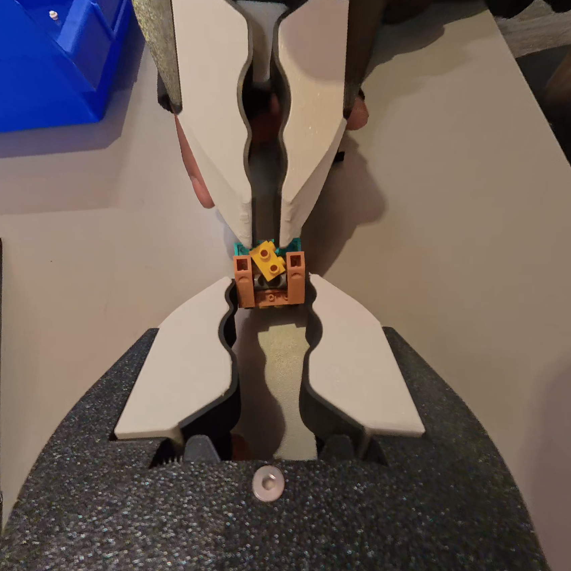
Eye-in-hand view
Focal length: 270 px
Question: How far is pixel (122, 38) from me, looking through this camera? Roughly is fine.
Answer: Close to 0.26 meters.

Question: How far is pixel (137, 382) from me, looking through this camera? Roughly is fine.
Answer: Close to 0.07 meters.

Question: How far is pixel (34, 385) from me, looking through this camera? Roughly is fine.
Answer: Close to 0.15 meters.

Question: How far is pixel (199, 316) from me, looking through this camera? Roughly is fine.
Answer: Close to 0.10 meters.

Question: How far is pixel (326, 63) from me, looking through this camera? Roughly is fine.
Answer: Close to 0.11 meters.

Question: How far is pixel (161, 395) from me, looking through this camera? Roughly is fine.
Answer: Close to 0.07 meters.

